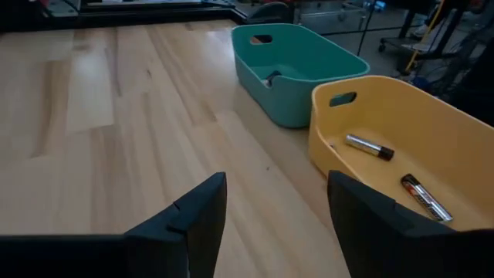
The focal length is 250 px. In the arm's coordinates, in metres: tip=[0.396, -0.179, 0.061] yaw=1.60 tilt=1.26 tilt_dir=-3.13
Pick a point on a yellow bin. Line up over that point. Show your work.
Yellow bin: pixel (440, 140)
Spot straight below the gripper: (258, 261)
Offset right in the picture ≈ 0.143 m
Offset up in the picture ≈ 0.082 m
Picture right, in the arm's axes = (cos(yaw), sin(yaw)) = (cos(1.60), sin(1.60)) = (-0.029, 1.000)
Picture up, in the arm's axes = (-sin(yaw), cos(yaw)) = (-1.000, -0.029)
Move = offset right × picture right + offset up × picture up = 0.143 × (-0.029, 1.000) + 0.082 × (-1.000, -0.029) = (-0.086, 0.141) m
Target = tip + move = (0.396, -0.179) + (-0.086, 0.141) = (0.310, -0.038) m
Distance to move = √((-0.086)² + 0.141²) = 0.165 m
Already lined up (within 0.02 m)? 0.165 ≥ 0.02, so no
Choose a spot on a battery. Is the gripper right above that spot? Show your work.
Battery: pixel (411, 184)
Spot straight below the gripper: (258, 261)
Offset right in the picture ≈ 0.121 m
Offset up in the picture ≈ 0.059 m
Picture right, in the arm's axes = (cos(yaw), sin(yaw)) = (cos(1.60), sin(1.60)) = (-0.029, 1.000)
Picture up, in the arm's axes = (-sin(yaw), cos(yaw)) = (-1.000, -0.029)
Move = offset right × picture right + offset up × picture up = 0.121 × (-0.029, 1.000) + 0.059 × (-1.000, -0.029) = (-0.063, 0.119) m
Target = tip + move = (0.396, -0.179) + (-0.063, 0.119) = (0.333, -0.060) m
Distance to move = √((-0.063)² + 0.119²) = 0.135 m
Lined up (within 0.02 m)? 0.135 ≥ 0.02, so no
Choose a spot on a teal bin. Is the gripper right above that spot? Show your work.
Teal bin: pixel (297, 55)
Spot straight below the gripper: (258, 261)
Offset right in the picture ≈ 0.056 m
Offset up in the picture ≈ 0.262 m
Picture right, in the arm's axes = (cos(yaw), sin(yaw)) = (cos(1.60), sin(1.60)) = (-0.029, 1.000)
Picture up, in the arm's axes = (-sin(yaw), cos(yaw)) = (-1.000, -0.029)
Move = offset right × picture right + offset up × picture up = 0.056 × (-0.029, 1.000) + 0.262 × (-1.000, -0.029) = (-0.264, 0.048) m
Target = tip + move = (0.396, -0.179) + (-0.264, 0.048) = (0.132, -0.131) m
Distance to move = √((-0.264)² + 0.048²) = 0.268 m
Lined up (within 0.02 m)? 0.268 ≥ 0.02, so no
